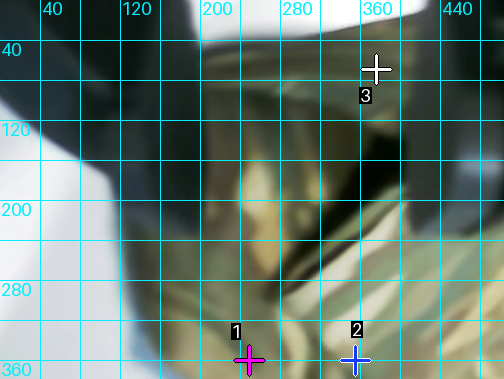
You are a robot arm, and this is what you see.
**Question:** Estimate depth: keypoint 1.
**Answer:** The camera is 0.194 m from keypoint 1.

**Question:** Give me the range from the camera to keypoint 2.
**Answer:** 0.213 m or so.

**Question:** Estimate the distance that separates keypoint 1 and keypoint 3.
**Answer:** Roughly 0.097 m.

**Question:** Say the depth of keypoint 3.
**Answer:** 0.185 m, roughly.

